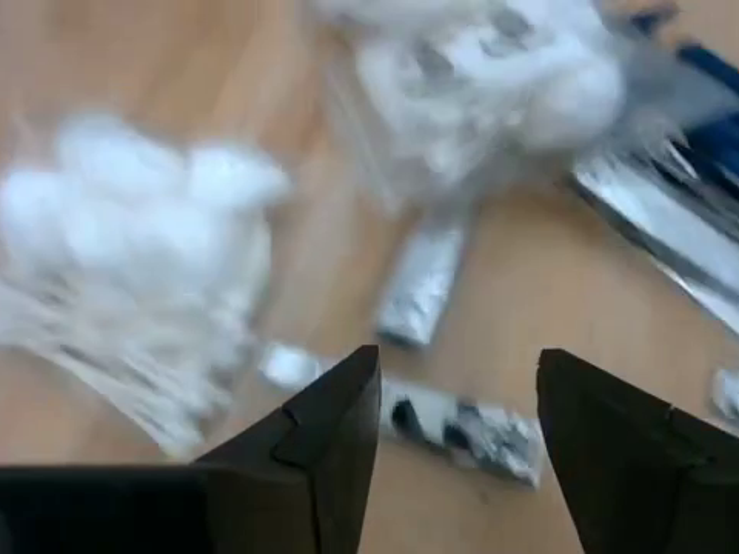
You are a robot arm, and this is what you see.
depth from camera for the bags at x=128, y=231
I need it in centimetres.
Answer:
13.6 cm
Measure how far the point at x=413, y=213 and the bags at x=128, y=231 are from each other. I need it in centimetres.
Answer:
8.2 cm
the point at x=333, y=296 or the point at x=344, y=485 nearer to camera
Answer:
The point at x=344, y=485
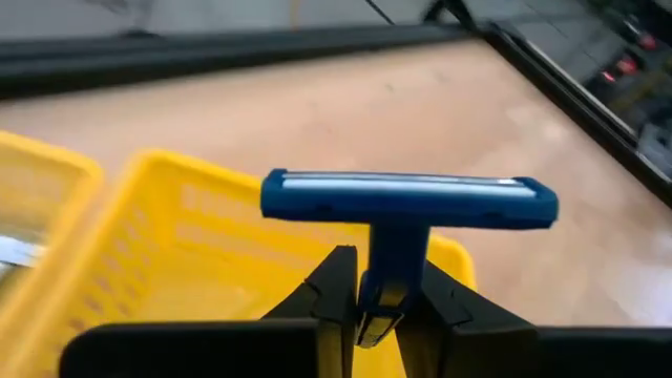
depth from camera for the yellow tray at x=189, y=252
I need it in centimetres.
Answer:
16.6 cm
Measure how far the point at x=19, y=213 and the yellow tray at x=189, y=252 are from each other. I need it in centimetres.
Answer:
6.6 cm
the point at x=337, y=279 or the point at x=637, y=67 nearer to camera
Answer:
The point at x=337, y=279
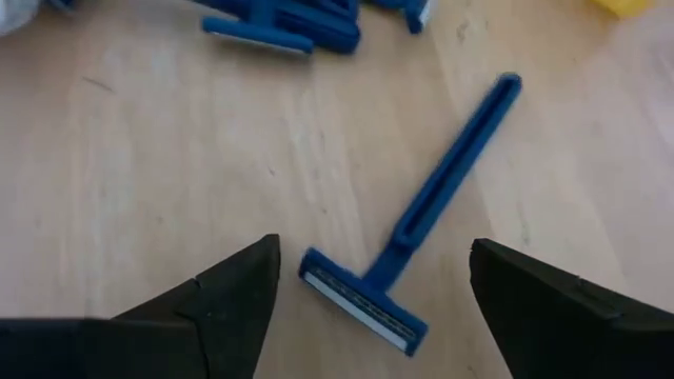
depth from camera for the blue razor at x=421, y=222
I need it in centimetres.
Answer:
11.5 cm
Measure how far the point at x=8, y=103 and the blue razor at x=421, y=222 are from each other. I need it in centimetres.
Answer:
14.0 cm
